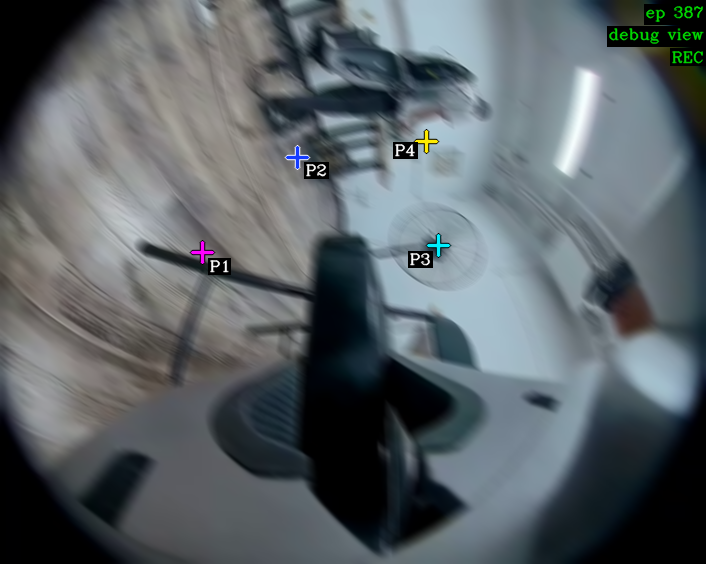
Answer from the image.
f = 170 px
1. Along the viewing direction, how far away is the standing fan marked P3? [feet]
4.4 feet
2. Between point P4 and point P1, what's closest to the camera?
point P1
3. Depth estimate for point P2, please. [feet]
3.7 feet
